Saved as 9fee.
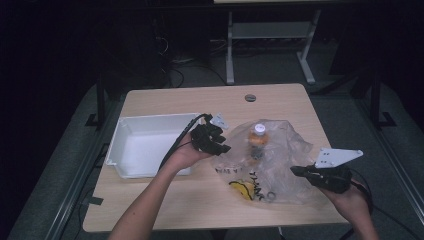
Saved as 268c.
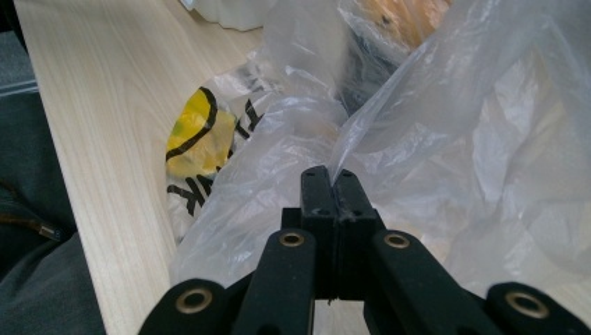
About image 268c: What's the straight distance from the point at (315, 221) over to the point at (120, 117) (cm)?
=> about 24.6 cm
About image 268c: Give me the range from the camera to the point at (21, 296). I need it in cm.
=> about 26.1 cm
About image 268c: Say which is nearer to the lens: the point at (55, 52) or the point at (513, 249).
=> the point at (513, 249)
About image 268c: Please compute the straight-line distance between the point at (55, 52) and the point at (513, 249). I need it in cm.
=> about 43.5 cm
